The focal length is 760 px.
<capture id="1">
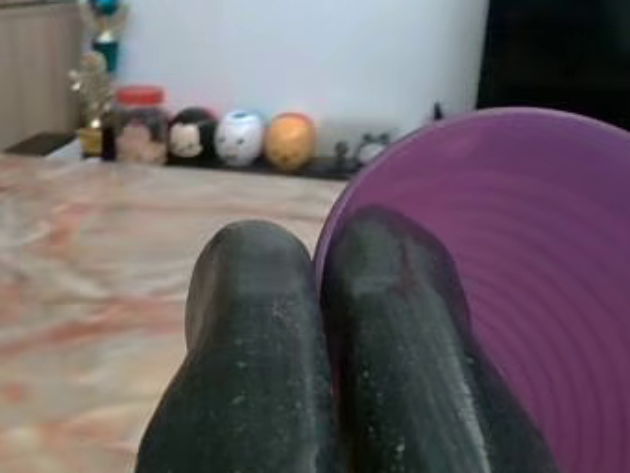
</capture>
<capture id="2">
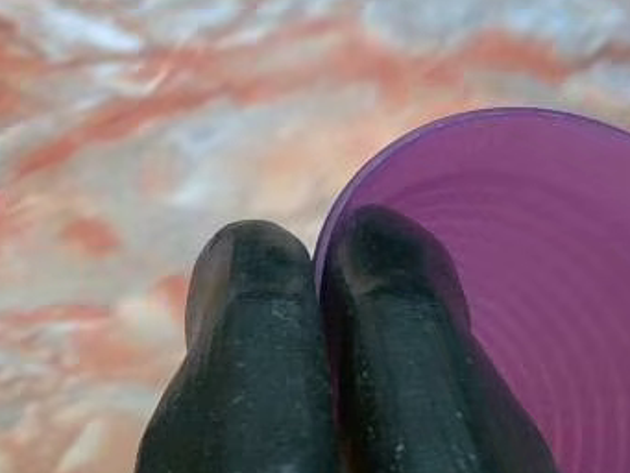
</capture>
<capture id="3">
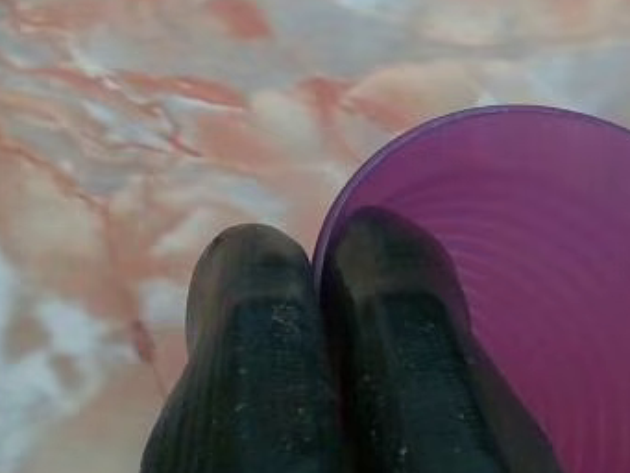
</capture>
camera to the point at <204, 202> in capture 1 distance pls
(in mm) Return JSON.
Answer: {"value_mm": 825}
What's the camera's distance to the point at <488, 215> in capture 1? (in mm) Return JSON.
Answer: {"value_mm": 126}
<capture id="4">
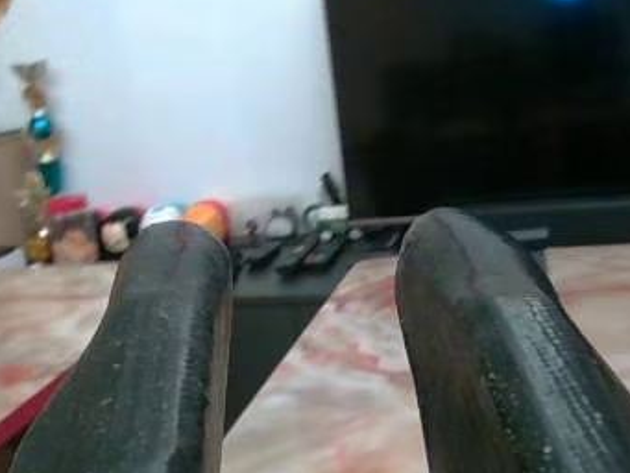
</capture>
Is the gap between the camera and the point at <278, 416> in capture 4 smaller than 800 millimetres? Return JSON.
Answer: {"value": true}
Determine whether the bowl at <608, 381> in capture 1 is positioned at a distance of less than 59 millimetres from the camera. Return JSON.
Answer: {"value": false}
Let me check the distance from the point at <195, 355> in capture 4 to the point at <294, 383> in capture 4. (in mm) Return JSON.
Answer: {"value_mm": 548}
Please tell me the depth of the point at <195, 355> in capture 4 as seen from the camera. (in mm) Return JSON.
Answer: {"value_mm": 70}
